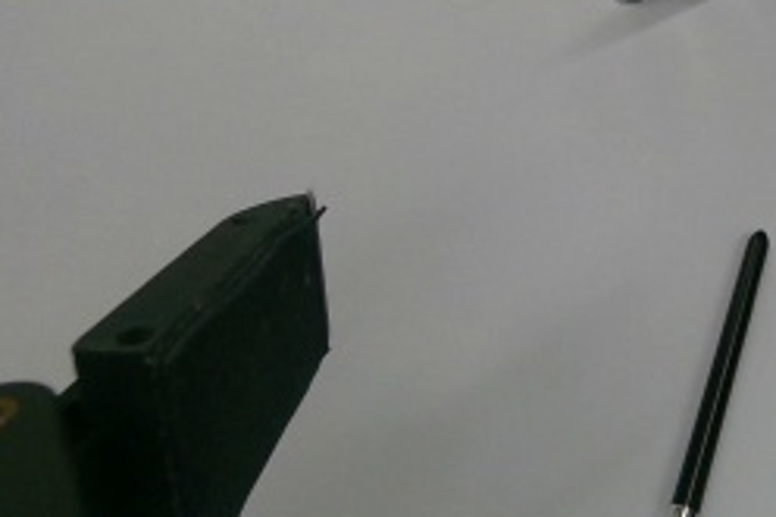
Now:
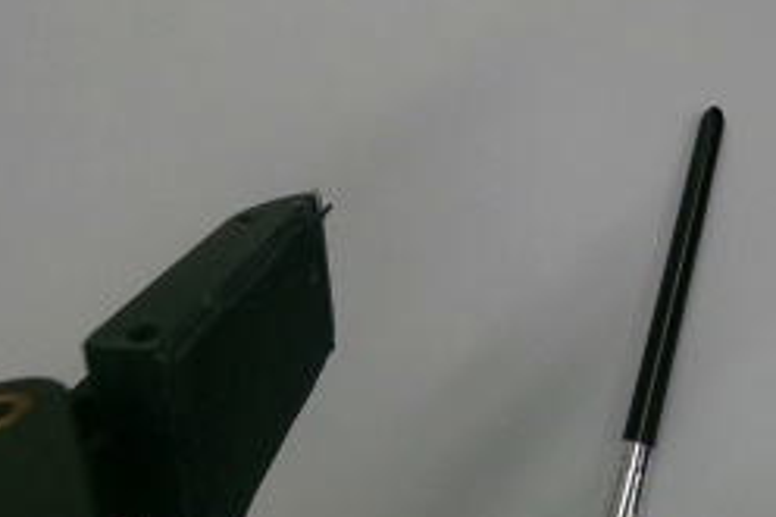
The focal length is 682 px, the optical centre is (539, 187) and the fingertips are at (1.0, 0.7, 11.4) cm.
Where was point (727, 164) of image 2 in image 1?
[770, 283]
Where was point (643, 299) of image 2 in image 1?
[689, 388]
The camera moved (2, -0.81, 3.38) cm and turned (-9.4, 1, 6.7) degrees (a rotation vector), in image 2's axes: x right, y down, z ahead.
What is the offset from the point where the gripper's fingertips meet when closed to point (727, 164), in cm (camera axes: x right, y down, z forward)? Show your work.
In image 1: (770, 283)
Lens distortion: small
With the camera's turn undone = (770, 283) rotated by (9.4, -1, -6.7) degrees = (758, 144)
Parallax in x = 758 - 727 = 31 px
Pixels from centre = 758 - 539 = 219 px
Depth = (focal length * move right - pixels from centre * move ahead) / parallax = (682 * 2 - 219 * 3.38) / 31 = (1364 - 740.22) / 31 = 623.78 / 31 = 20.1 cm
Right of the camera = (x - centre x) * depth / focal length = (727 - 539) * 20.1 / 682 = 5.5 cm
Down from the camera = (y - centre y) * depth / focal length = (164 - 187) * 20.1 / 682 = -0.7 cm
From the fingertips = (right, down, depth) - fingertips = (5.5, -0.7, 20.1) - (1.0, 0.7, 11.4) = (4.5, -1.4, 8.7) cm
Is that point where the fingertips would close? no
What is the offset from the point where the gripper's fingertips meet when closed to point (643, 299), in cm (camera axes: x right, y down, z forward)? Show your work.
In image 1: (689, 388)
Lens distortion: small
With the camera's turn undone = (689, 388) rotated by (9.4, -1, -6.7) degrees = (687, 253)
Parallax in y = 253 - 299 = -46 px
Pixels from centre = 253 - 187 = 66 px
Depth = (focal length * move down - pixels from centre * move ahead) / parallax = (682 * (-0.81) - 66 * 3.38) / (-46) = (-552.42 - 223.08) / (-46) = -775.5 / (-46) = 16.9 cm
Right of the camera = (x - centre x) * depth / focal length = (643 - 539) * 16.9 / 682 = 2.6 cm
Down from the camera = (y - centre y) * depth / focal length = (299 - 187) * 16.9 / 682 = 2.8 cm
From the fingertips = (right, down, depth) - fingertips = (2.6, 2.8, 16.9) - (1.0, 0.7, 11.4) = (1.6, 2.1, 5.5) cm
Is that point where the fingertips would close? no
